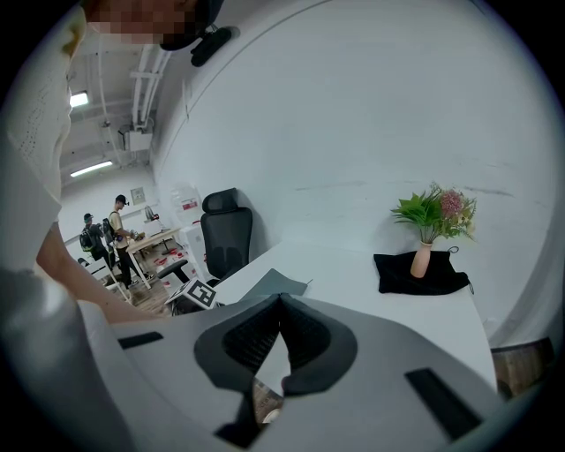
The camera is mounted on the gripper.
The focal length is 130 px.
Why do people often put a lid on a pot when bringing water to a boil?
A lid keeps the heat in, so the water boils sooner.

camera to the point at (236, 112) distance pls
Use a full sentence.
The range from the camera to the point at (236, 112) is 669mm.

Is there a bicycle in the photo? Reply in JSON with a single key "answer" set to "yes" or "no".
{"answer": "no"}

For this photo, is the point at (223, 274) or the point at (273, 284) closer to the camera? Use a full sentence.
Weighing the point at (223, 274) against the point at (273, 284) for camera distance, the nearer is the point at (273, 284).

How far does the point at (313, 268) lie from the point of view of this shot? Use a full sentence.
The point at (313, 268) has a depth from the camera of 509mm.

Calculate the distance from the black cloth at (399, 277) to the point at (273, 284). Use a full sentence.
Going straight from the black cloth at (399, 277) to the point at (273, 284) covers 431mm.

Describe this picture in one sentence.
A wide-angle view past a gripper's dark jaws shows a white table with a vase of flowers on a black cloth, with an office chair and people standing in the room to the left.

